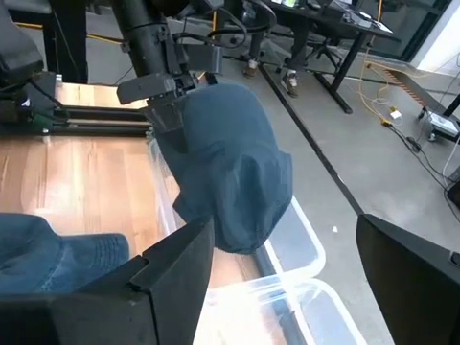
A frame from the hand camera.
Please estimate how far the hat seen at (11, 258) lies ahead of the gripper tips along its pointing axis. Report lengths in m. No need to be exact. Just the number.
0.17

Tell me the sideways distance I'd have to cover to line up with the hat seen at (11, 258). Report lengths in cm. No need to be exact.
left 27

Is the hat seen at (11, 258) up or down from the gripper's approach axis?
down

